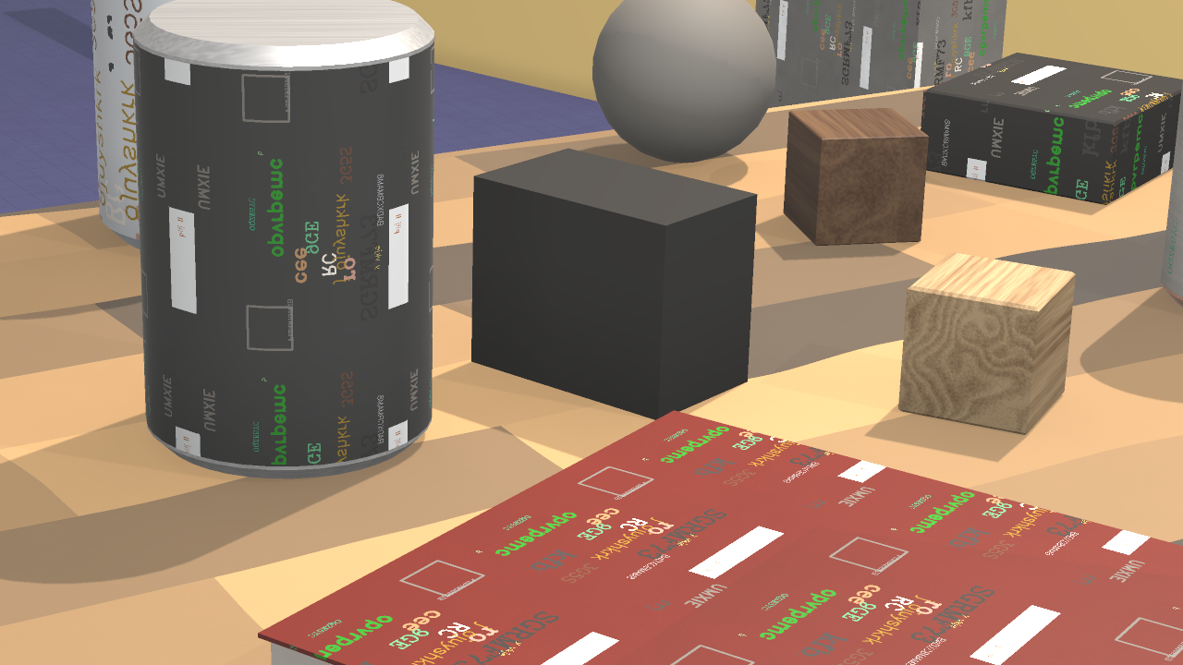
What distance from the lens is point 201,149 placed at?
23.20 inches

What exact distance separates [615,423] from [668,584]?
0.153m

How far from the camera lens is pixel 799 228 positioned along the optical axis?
829mm

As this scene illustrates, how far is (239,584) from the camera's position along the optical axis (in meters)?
0.560

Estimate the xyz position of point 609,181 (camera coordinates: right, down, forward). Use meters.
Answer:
(0.005, -0.042, 0.682)

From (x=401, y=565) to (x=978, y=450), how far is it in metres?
0.195

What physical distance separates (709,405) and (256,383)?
0.438 feet

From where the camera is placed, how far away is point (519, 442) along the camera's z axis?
645 mm

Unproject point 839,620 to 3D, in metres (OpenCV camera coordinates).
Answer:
(0.050, 0.058, 0.496)

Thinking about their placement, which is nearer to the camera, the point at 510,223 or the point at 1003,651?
the point at 1003,651

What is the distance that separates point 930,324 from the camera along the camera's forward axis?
26.05 inches

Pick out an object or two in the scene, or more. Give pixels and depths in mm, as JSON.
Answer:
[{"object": "box", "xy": [1054, 126], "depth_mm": 871}, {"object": "cube", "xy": [986, 342], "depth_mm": 656}]

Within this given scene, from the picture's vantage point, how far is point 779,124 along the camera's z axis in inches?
37.89

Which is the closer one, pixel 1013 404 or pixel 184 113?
pixel 184 113

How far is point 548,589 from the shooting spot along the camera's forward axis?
50.6 cm

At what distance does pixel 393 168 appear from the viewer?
60.1cm

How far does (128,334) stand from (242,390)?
0.119 m

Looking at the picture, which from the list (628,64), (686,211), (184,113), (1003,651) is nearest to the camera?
(1003,651)
